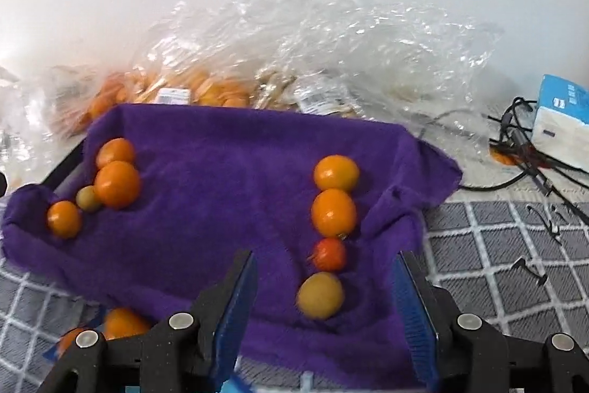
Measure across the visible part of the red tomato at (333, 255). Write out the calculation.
Real size ≈ 2.2 cm
Endpoints: (312, 255), (346, 255)
Apparent size = 346 - 312 = 34 px
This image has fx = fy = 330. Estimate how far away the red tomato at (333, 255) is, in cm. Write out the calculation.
Distance from the camera = focal length × real size / apparent size = 330 × 2.2 / 34 = 21.4 cm
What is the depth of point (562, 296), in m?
0.183
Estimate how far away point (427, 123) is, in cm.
34.0
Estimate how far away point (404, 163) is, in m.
0.255
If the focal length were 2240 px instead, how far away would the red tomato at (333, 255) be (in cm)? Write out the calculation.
Distance from the camera = focal length × real size / apparent size = 2240 × 2.2 / 34 = 144.9 cm
